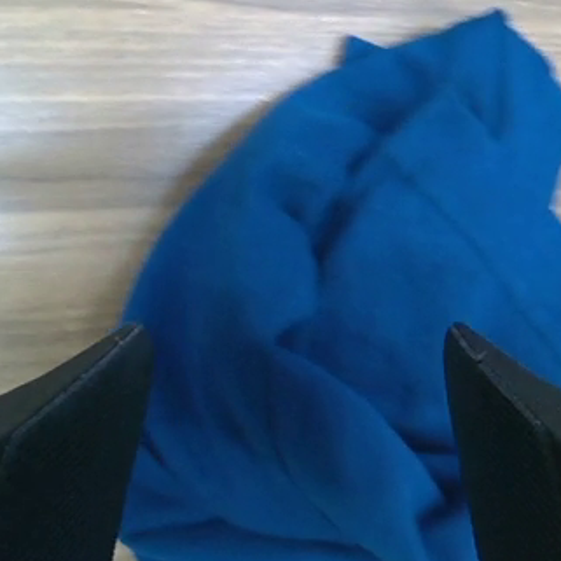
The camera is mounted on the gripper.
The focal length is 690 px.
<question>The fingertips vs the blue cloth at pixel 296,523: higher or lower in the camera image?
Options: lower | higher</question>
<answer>higher</answer>
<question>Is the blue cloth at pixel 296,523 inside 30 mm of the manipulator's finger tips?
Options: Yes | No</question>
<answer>No</answer>
